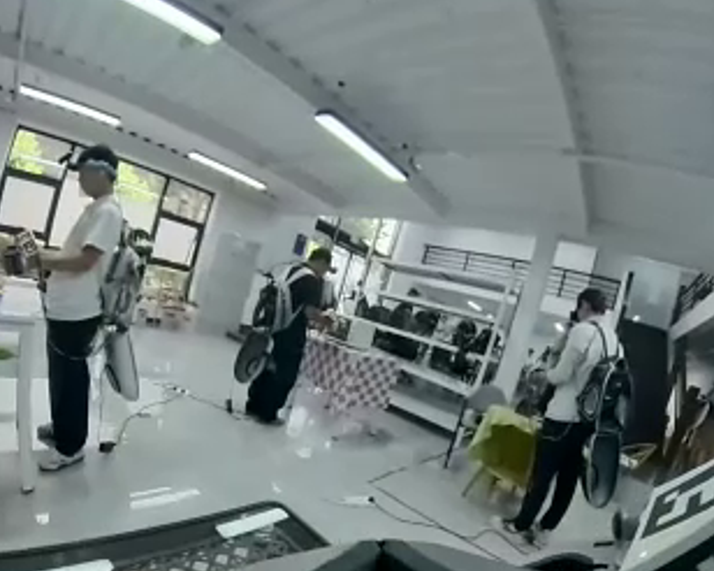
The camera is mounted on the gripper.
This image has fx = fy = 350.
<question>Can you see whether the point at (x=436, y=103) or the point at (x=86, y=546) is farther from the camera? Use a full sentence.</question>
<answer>As for the point at (x=436, y=103) and the point at (x=86, y=546), the farther away is the point at (x=436, y=103).</answer>
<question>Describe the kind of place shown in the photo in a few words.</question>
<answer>A bright indoor workshop-like room</answer>
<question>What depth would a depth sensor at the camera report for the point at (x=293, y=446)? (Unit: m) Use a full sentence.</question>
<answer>In camera coordinates, the point at (x=293, y=446) has a depth of 2.34 m.</answer>
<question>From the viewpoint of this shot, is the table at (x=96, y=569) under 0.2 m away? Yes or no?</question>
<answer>no</answer>
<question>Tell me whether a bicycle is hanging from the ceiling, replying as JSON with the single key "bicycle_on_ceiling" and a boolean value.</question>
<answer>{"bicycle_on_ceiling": false}</answer>
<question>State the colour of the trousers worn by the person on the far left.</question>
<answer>The person on the far left is wearing black trousers.</answer>
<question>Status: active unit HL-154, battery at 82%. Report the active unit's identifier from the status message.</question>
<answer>The active unit is HL-154.</answer>
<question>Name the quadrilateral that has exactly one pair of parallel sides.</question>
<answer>A trapezoid (trapezium in British English)</answer>
